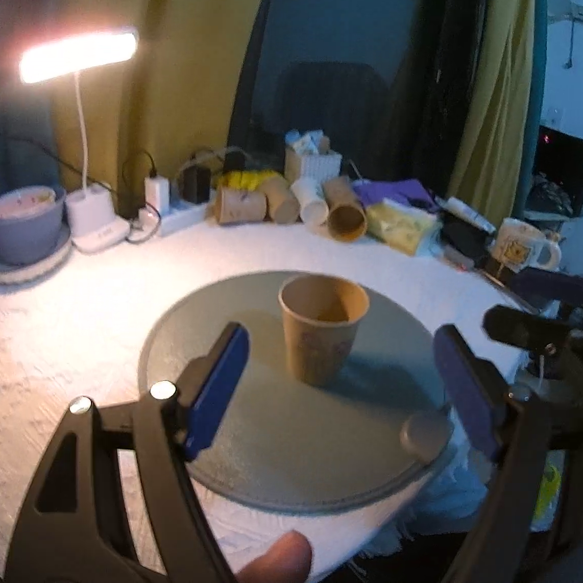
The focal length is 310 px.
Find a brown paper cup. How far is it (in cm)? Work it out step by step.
Position in the image: (321, 310)
Opposite edges: (292, 374), (333, 276)
Size in pixels = sqrt((333 - 292)^2 + (374 - 276)^2) = 106 px
True size: about 9.8 cm
Distance = focal length * true size / size in pixels = 310 * 9.8 / 106 = 28.7 cm
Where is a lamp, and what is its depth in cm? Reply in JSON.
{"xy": [98, 229], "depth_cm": 40.3}
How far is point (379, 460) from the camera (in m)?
0.204
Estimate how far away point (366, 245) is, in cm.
55.2
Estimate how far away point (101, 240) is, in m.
0.385
